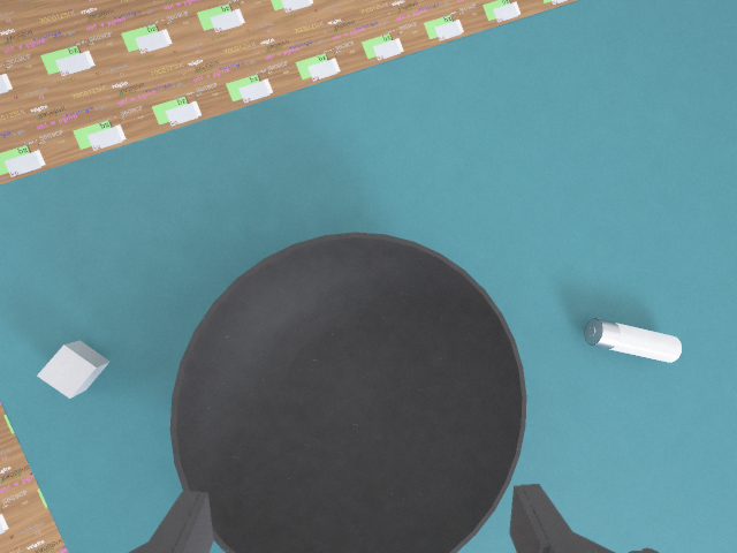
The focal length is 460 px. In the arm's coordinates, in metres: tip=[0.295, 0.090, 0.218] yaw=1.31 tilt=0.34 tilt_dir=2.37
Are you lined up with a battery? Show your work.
Battery: at (632, 340)
Spot straight below the gripper: (314, 381)
Offset right in the image: about 0.236 m
Offset up in the image: about 0.023 m
Image right, in the arm's axes = (cos(yaw), sin(yaw)) = (cos(1.31), sin(1.31)) = (0.258, 0.966)
Image up, in the arm's axes = (-sin(yaw), cos(yaw)) = (-0.966, 0.258)
Move = offset right * image right + offset up * image up = 0.236 * (0.258, 0.966) + 0.023 * (-0.966, 0.258) = (0.039, 0.234) m
New position = tip + move = (0.295, 0.090) + (0.039, 0.234) = (0.334, 0.324) m
Length of the move = sqrt(0.039^2 + 0.234^2) = 0.237 m
Lined up (within 0.02 m)? 0.237 >= 0.02, so no
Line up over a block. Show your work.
Block: at (73, 369)
Spot straight below the gripper: (314, 381)
Offset right in the image: about -0.141 m
Offset up in the image: about 0.018 m
Image right, in the arm's axes = (cos(yaw), sin(yaw)) = (cos(1.31), sin(1.31)) = (0.258, 0.966)
Image up, in the arm's axes = (-sin(yaw), cos(yaw)) = (-0.966, 0.258)
Move = offset right * image right + offset up * image up = -0.141 * (0.258, 0.966) + 0.018 * (-0.966, 0.258) = (-0.054, -0.132) m
New position = tip + move = (0.295, 0.090) + (-0.054, -0.132) = (0.241, -0.042) m
Length of the move = sqrt((-0.054)^2 + (-0.132)^2) = 0.143 m
Lined up already (within 0.02 m)? 0.143 >= 0.02, so no
